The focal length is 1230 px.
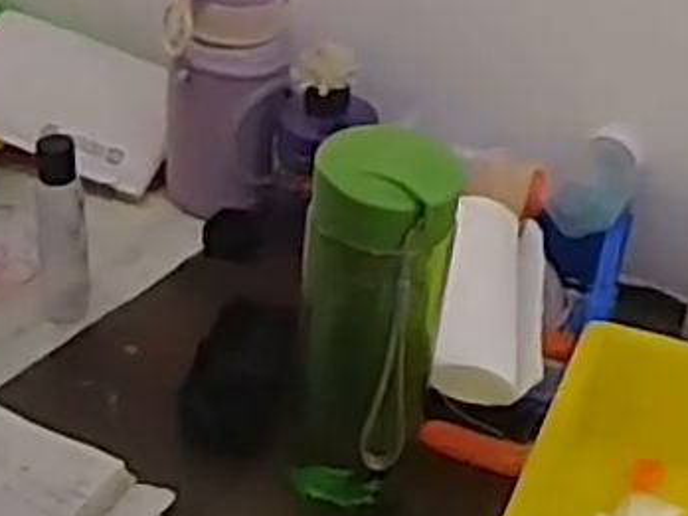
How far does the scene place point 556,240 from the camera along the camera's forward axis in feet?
2.579

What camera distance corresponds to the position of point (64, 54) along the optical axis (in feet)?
3.065

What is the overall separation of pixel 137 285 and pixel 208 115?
0.128 m

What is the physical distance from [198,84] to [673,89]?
0.996 feet

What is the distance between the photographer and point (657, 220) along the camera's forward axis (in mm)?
804

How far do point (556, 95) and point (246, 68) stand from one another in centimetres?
20.4

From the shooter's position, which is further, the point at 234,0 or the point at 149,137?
the point at 149,137

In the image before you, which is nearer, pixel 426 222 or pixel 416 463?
pixel 426 222

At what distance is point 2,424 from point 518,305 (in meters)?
0.299

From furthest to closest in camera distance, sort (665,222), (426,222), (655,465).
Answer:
(665,222) > (655,465) > (426,222)

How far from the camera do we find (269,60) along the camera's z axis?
2.777 feet

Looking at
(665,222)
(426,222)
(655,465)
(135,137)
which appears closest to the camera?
(426,222)

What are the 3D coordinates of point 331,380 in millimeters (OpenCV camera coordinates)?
(-7, 61, 618)

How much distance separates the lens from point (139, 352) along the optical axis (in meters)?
0.773

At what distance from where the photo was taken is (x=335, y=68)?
814 mm

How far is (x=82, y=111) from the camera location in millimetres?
925

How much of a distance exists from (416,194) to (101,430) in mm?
264

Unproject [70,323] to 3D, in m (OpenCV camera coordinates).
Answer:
(-0.179, 0.042, 0.793)

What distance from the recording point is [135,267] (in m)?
0.837

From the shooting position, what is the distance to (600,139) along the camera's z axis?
799mm

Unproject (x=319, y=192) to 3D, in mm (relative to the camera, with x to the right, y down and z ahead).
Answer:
(-12, -29, 566)

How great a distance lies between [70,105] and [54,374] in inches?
10.01

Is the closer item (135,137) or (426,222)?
(426,222)
